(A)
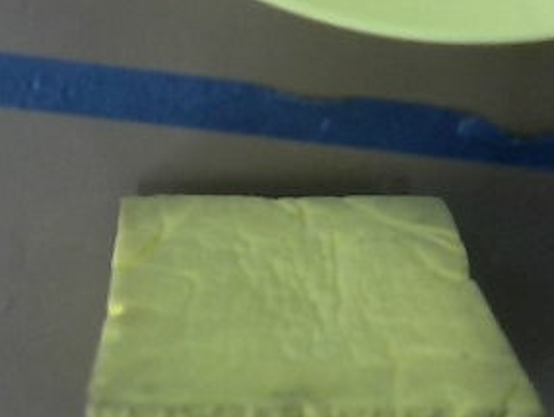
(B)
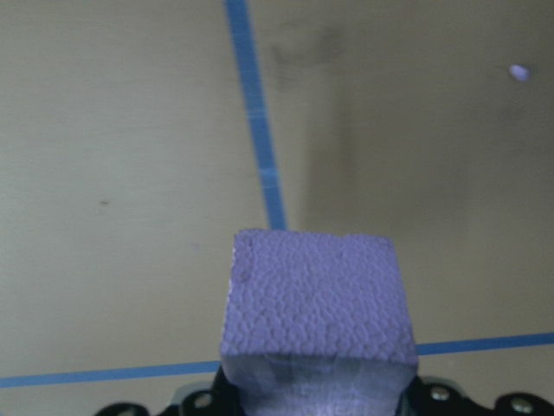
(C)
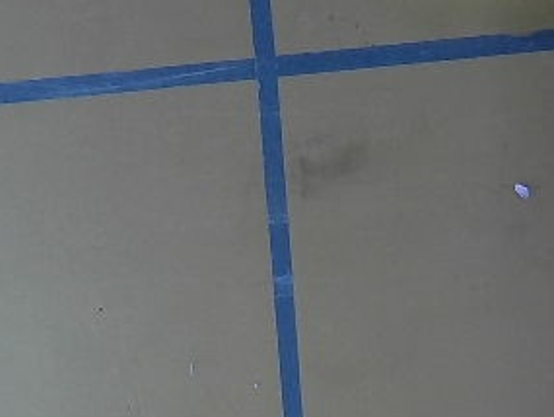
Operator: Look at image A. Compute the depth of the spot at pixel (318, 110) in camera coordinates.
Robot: ~6.4 in
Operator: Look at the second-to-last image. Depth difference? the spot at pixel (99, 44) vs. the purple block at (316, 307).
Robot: ~2.4 in
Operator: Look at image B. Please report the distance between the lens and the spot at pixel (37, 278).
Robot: ~9.8 in
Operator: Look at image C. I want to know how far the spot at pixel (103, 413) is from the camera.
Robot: ~17.7 in
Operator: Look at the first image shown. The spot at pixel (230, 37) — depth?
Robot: ~6.1 in
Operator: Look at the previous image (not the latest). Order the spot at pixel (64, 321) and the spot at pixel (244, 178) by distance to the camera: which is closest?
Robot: the spot at pixel (244, 178)
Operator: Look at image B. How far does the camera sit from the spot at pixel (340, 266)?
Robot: ~5.3 in
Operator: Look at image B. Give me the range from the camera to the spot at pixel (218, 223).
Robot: ~8.9 in
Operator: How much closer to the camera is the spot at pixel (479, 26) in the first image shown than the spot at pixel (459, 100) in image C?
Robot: 12.2 in
